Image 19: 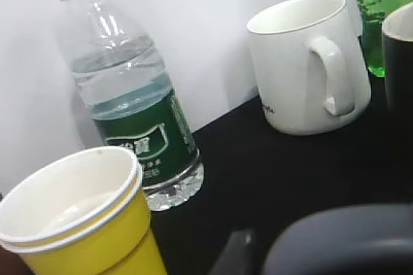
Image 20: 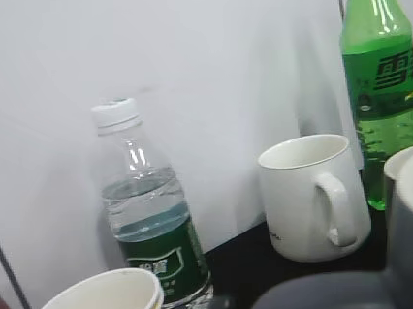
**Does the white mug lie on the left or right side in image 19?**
Right.

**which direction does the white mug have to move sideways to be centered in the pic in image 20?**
Left.

